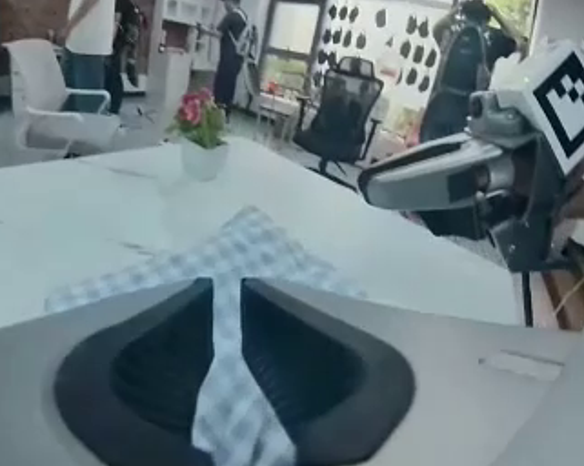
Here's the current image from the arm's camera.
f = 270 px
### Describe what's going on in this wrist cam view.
The gripper in the foreground is holding part of a cloth that lies on a white table, and another robot gripper is visible on the right. A small potted plant with pink flowers sits on the table. Behind it are chairs and several people standing around the room.

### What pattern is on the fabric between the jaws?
blue and white checks

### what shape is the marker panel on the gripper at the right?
It's a flat square, tilted so it looks like a diamond.

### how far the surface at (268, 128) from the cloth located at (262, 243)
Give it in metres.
3.44 metres

